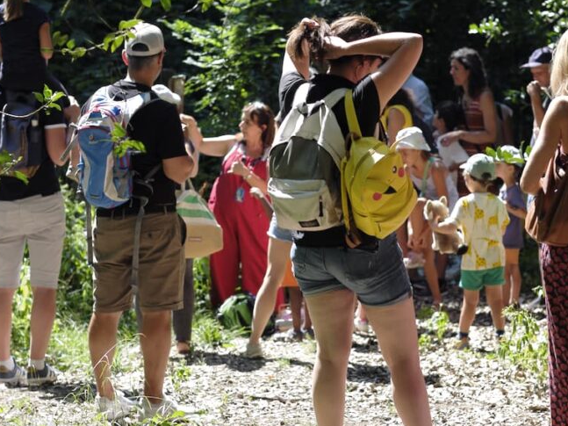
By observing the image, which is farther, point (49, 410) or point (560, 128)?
point (49, 410)

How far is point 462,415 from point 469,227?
1977mm

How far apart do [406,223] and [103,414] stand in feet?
17.6

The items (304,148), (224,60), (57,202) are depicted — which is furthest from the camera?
(224,60)

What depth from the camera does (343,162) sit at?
4.36 meters

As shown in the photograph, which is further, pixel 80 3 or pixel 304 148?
pixel 80 3

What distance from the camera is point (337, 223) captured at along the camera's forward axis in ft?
14.4

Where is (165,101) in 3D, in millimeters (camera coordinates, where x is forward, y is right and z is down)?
(5806, -604, -569)

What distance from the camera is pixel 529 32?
12897 mm

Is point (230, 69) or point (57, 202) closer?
point (57, 202)

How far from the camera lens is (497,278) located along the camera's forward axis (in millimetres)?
8217

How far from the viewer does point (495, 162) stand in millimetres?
8514

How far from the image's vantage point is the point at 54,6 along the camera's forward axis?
13.0m

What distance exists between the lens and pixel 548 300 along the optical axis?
4.86 metres

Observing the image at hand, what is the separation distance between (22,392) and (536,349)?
328cm

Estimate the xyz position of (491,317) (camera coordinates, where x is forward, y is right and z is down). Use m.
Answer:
(9.45, 1.74, 0.88)

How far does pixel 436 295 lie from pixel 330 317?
5277 millimetres

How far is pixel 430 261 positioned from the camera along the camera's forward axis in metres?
9.85

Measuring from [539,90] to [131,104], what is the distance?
3.27 m

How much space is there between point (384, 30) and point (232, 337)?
18.8 feet

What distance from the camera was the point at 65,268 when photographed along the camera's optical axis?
954 centimetres

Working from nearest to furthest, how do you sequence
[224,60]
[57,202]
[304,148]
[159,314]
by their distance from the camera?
[304,148] → [159,314] → [57,202] → [224,60]

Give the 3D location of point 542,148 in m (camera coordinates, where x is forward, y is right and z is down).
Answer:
(4.70, 1.08, -0.27)
